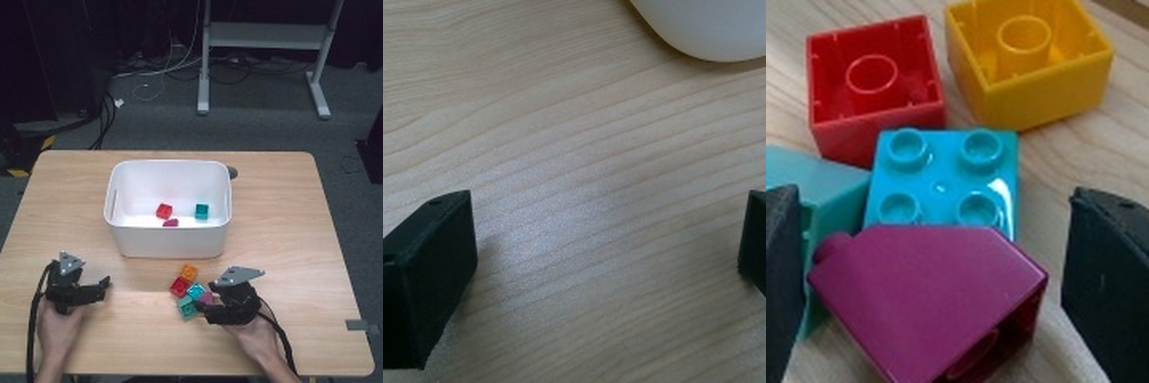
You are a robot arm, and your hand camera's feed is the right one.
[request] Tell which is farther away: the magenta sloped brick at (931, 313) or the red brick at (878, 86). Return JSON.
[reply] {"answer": "red brick"}
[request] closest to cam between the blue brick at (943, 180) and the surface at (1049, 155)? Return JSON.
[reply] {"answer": "blue brick at (943, 180)"}
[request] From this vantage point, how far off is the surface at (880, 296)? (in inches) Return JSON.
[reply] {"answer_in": 3.6}
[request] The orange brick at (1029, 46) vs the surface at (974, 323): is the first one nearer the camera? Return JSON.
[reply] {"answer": false}
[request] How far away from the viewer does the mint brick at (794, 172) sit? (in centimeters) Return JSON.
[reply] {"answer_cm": 11.8}
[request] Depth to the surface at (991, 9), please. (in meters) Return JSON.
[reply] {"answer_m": 0.146}
